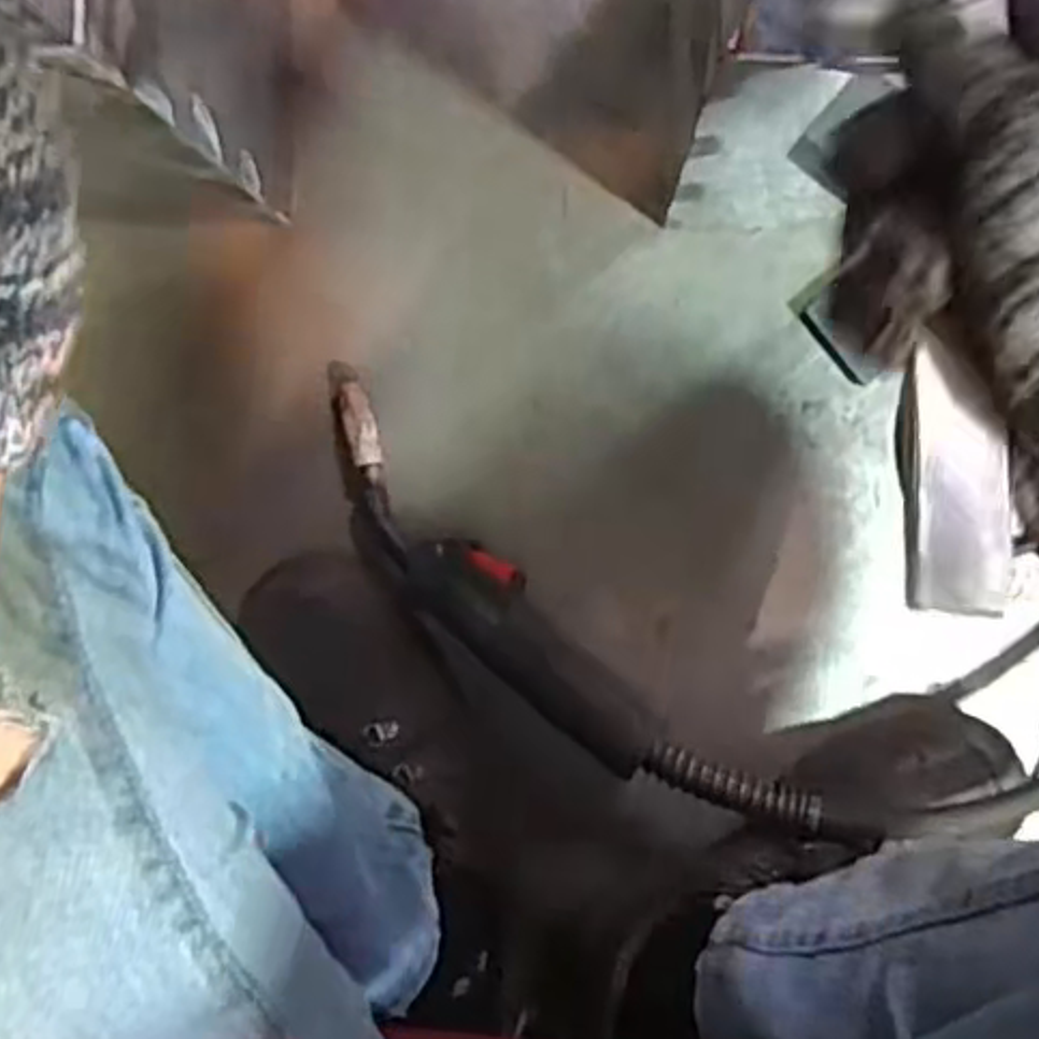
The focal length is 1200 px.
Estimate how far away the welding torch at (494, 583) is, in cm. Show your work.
Opposite edges: (328, 375), (821, 828)
Actual size ≈ 38.3 cm
Apparent size = √((821 − 328)² + (828 − 375)²) = 670 px
Distance = focal length × actual size / apparent size = 1200 × 38.3 / 670 = 68.6 cm
